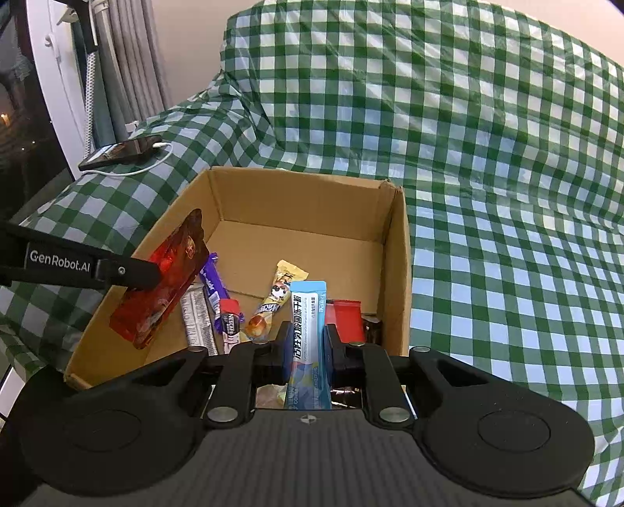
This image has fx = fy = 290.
light-blue snack stick pixel: (308, 328)
pixel (411, 179) distance from viewpoint: 56.0 centimetres
pixel of the phone: (119, 152)
real distance pixel (256, 252) to pixel (66, 215): 28.9 centimetres
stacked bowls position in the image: can't see any stacked bowls
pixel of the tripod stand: no tripod stand in this image
